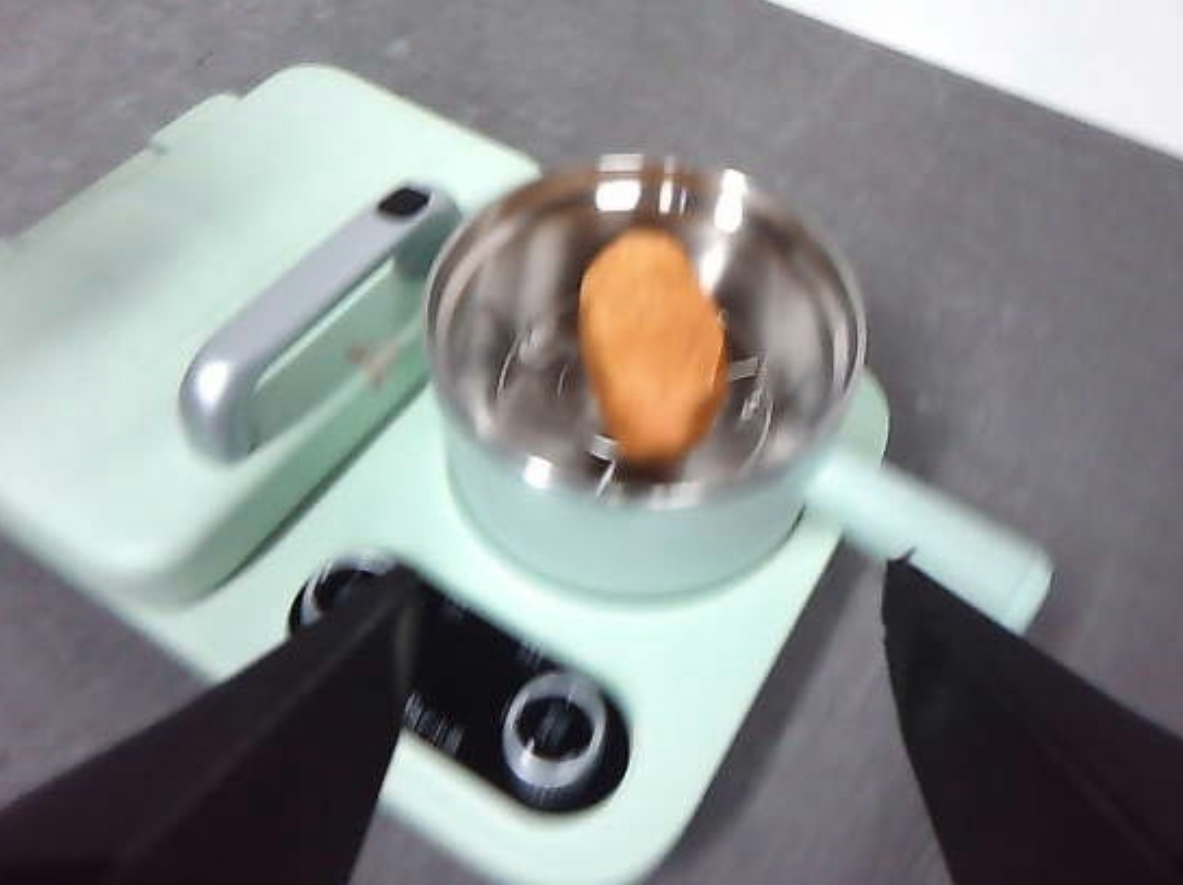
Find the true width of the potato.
5.1 centimetres
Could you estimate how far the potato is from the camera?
33.7 centimetres
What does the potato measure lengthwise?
8.9 centimetres
